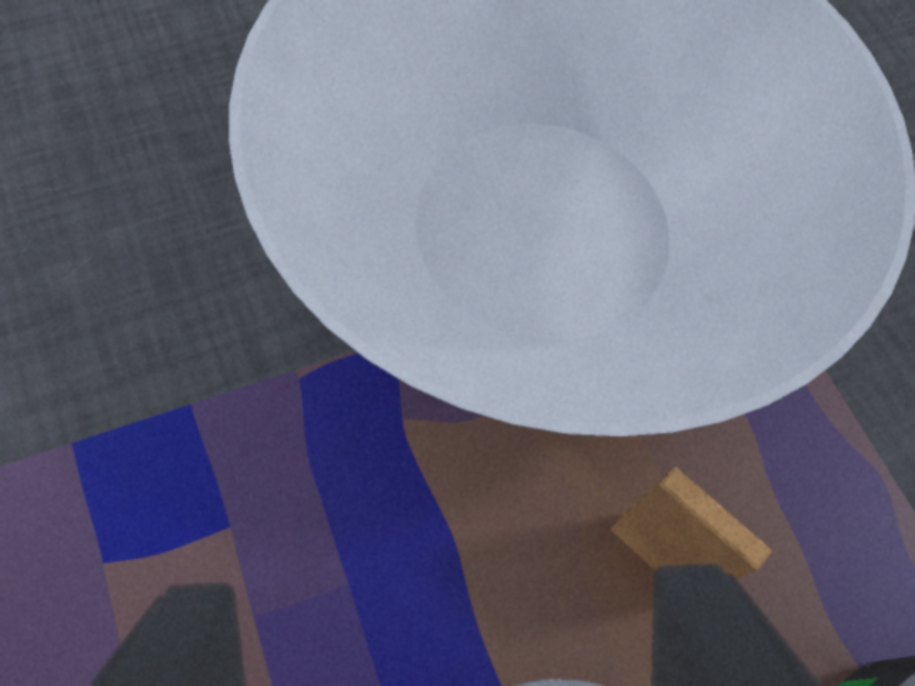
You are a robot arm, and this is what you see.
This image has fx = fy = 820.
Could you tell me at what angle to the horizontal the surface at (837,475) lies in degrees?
About 0°.
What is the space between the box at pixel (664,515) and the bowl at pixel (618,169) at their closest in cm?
About 1.3 centimeters.
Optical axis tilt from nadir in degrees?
About 26°.
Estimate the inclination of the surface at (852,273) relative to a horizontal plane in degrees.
About 54°.
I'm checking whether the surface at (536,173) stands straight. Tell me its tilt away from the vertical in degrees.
About 90°.
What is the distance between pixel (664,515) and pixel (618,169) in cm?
About 15.0 centimeters.
